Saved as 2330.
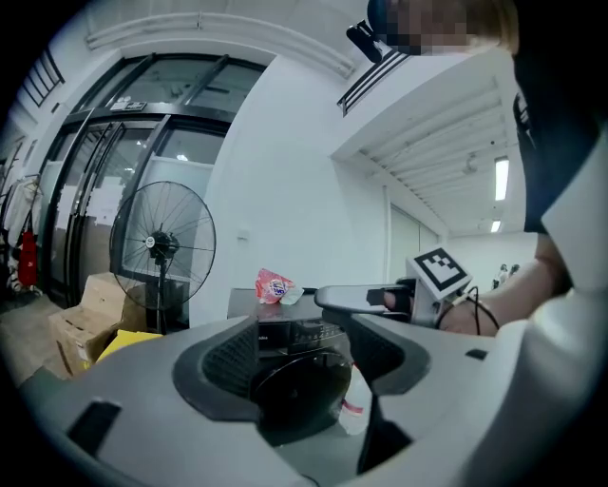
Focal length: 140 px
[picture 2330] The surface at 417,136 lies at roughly 1.2 metres from the camera.
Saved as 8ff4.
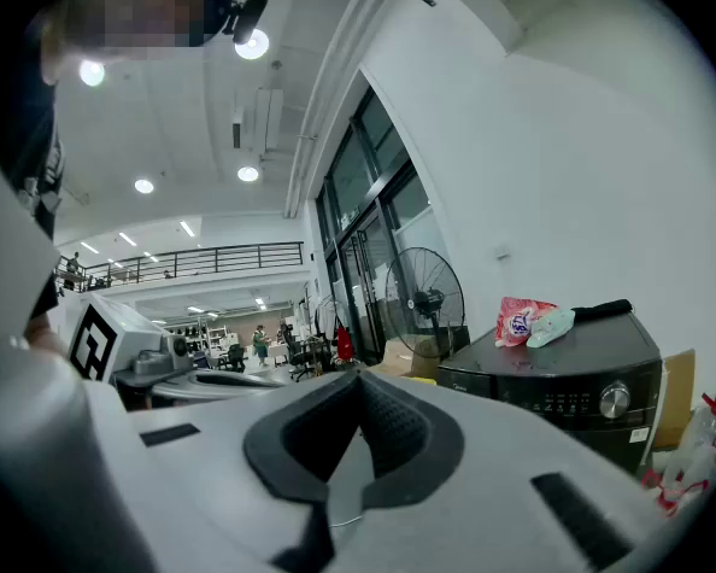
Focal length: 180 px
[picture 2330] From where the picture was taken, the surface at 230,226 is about 1.1 metres away.
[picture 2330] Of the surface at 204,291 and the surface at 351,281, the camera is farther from the surface at 351,281.
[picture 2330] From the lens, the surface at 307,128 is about 1.5 metres away.
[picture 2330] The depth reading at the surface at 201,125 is 1.3 metres.
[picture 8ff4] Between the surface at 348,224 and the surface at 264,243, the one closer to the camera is the surface at 348,224.
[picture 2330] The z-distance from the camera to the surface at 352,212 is 1.7 metres.
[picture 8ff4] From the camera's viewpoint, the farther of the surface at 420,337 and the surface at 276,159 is the surface at 276,159.
